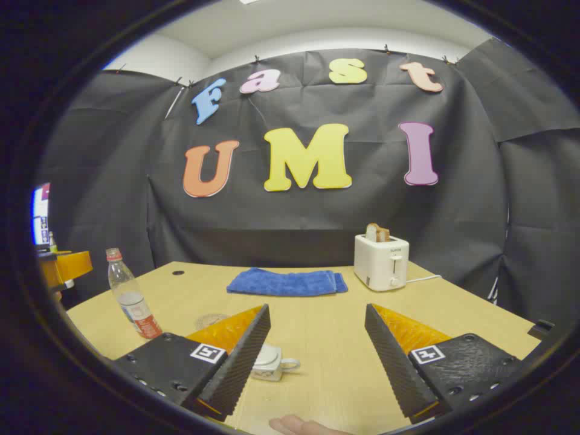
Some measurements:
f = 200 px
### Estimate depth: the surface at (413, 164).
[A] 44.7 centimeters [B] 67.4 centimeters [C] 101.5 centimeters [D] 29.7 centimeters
B

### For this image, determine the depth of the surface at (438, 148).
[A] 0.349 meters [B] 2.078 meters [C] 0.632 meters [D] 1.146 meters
C

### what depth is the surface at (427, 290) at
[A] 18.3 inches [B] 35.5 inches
A

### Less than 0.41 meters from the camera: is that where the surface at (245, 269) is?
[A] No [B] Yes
A

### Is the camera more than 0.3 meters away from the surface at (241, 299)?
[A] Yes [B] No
A

